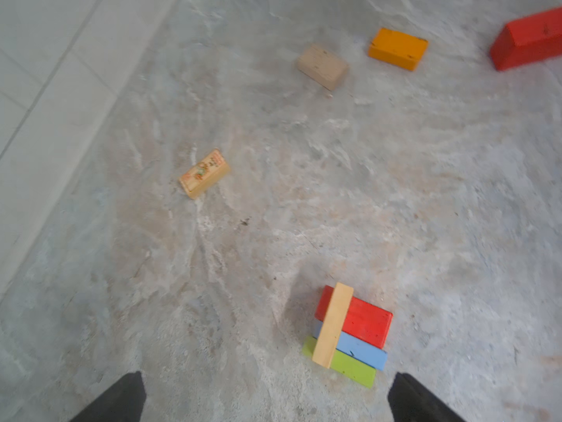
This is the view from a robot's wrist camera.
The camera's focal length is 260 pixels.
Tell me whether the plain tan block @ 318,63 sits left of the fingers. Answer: No.
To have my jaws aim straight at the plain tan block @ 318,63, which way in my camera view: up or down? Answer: Up.
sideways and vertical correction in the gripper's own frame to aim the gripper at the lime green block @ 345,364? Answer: Right 6.8 centimeters / down 10.0 centimeters.
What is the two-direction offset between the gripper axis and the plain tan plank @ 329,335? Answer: Right 5.1 centimeters / down 6.5 centimeters.
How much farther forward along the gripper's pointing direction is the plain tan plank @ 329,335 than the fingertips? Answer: About 8.5 centimeters.
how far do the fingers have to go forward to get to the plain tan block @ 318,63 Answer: About 31.2 centimeters.
